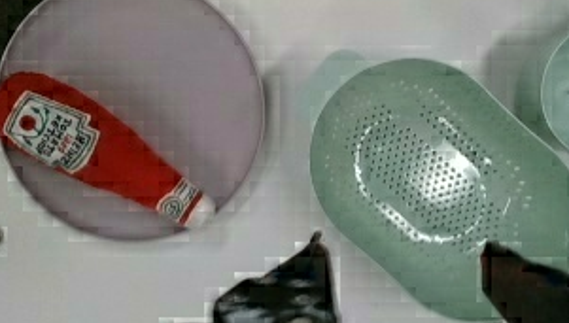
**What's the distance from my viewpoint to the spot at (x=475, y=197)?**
approximately 21.3 inches

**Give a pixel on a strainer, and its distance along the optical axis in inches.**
(x=443, y=174), 21.5 inches

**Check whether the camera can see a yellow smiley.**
no

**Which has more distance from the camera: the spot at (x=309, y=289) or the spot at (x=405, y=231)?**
the spot at (x=405, y=231)

